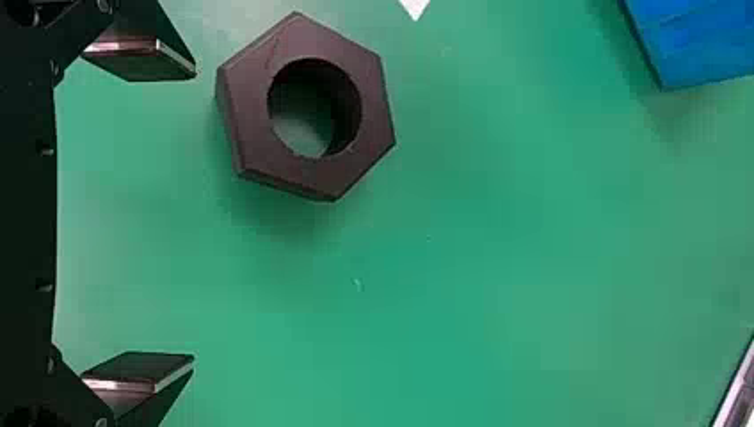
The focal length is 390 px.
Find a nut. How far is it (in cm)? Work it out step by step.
Position in the image: (299, 50)
Edge pixels: (235, 165), (380, 57)
Size in pixels = sqrt((380 - 235)**2 + (165 - 57)**2) = 181 px
True size ~ 9.9 cm
Depth = focal length * true size / size in pixels = 390 * 9.9 / 181 = 21.3 cm
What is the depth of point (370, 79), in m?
0.212
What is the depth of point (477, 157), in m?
0.306
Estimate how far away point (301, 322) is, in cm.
25.5
